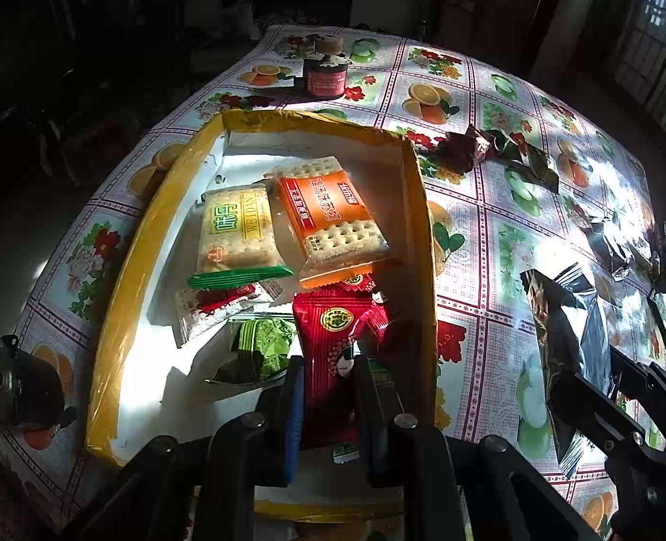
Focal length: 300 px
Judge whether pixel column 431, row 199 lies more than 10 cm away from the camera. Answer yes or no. yes
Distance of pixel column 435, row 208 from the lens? about 25.8 cm
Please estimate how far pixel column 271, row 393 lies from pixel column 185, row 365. about 10.5 cm
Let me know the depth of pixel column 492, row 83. about 36.8 cm
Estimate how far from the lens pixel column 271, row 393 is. about 9.4 cm
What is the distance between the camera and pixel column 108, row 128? about 110.5 cm
